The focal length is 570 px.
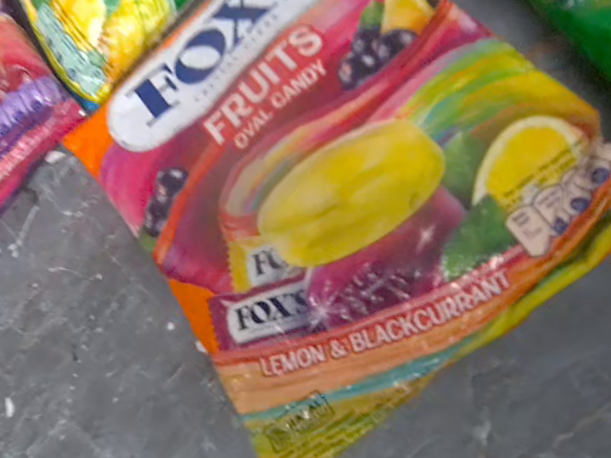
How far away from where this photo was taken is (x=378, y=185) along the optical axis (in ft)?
0.587

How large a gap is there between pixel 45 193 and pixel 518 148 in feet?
0.567

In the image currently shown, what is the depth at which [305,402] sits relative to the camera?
0.177 m

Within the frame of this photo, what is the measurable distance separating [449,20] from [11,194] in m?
0.179

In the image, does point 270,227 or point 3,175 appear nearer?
point 270,227

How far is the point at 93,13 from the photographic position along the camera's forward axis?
0.212 meters

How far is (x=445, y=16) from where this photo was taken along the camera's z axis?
0.195 meters

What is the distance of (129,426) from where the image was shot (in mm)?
199

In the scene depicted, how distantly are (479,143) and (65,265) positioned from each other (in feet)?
0.499

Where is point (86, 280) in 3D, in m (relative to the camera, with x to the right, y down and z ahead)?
(-0.088, 0.020, 0.216)

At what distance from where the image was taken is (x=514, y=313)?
18.1 cm

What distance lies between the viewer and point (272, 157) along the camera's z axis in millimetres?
185

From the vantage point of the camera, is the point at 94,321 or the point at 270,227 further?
the point at 94,321

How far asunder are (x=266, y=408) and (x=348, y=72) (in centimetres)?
10.0

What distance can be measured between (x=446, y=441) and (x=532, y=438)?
2.2 cm

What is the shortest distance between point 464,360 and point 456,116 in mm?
69

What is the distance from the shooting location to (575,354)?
0.193m

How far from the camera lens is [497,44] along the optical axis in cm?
19.3

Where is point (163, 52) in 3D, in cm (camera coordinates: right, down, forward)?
(-5.5, -6.3, 21.2)

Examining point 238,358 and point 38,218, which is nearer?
point 238,358

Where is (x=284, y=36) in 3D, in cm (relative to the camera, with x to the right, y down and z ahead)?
(-0.9, -6.0, 19.7)
